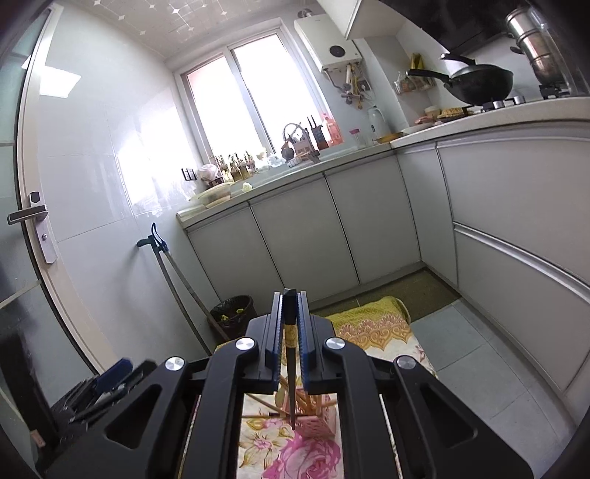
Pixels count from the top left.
Seen from the camera, the spot at (x=223, y=142) lies at a depth of 172 centimetres.
Seen from the camera, the spot at (x=354, y=225) lies at a depth of 115 centimetres.
Seen from the camera, the spot at (x=463, y=195) lies at a depth of 62 centimetres.
Seen from the camera, the spot at (x=170, y=163) lies at a depth of 123 centimetres.
Seen from the camera, the spot at (x=302, y=92) lies at a depth of 156 centimetres.
Seen from the camera, the spot at (x=156, y=163) lies at a depth of 107 centimetres.
The spot at (x=228, y=217) has a depth from the camera of 116 centimetres.
Measured point to point, the spot at (x=228, y=217) and the spot at (x=156, y=163) are 55 centimetres apart.
